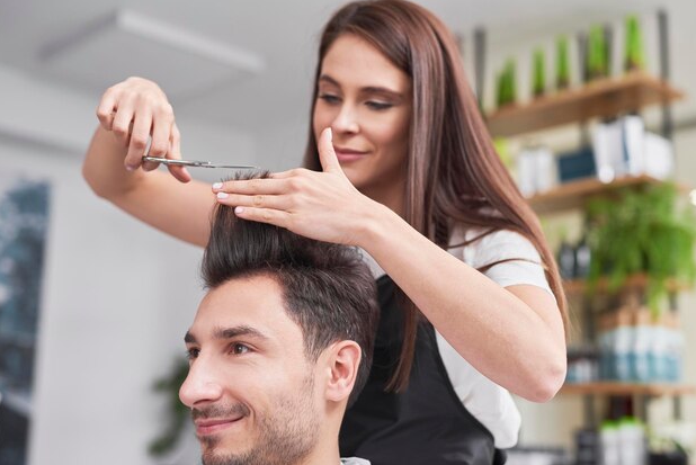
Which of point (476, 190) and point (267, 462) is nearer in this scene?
point (267, 462)

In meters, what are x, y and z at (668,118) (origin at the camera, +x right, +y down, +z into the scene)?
(1.67, -0.59, 4.49)

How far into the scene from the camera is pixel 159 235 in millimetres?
6461

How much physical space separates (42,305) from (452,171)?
4599 mm

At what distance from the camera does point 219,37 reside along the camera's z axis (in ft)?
15.7

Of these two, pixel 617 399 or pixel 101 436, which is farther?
pixel 101 436

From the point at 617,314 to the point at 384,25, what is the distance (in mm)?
3002

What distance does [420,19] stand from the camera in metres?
1.65

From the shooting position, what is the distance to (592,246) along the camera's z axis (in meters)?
4.37

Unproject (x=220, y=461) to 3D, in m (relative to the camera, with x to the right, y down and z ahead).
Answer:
(-0.19, 0.34, 1.29)

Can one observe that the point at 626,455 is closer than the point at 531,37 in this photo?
Yes

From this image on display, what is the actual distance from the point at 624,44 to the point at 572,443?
98.6 inches

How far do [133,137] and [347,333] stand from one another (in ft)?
1.55

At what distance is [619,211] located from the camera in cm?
425

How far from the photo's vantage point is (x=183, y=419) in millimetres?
6214

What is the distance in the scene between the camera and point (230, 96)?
5751 mm

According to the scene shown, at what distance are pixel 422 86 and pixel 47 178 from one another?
15.5 feet

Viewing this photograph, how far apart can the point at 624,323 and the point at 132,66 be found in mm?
3023

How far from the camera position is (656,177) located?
425 cm

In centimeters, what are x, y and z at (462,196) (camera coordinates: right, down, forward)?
(21, -7, 161)

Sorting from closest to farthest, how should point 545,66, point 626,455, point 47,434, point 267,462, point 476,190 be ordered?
point 267,462
point 476,190
point 626,455
point 545,66
point 47,434

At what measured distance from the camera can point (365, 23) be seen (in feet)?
5.38

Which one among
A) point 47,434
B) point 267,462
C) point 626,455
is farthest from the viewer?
point 47,434
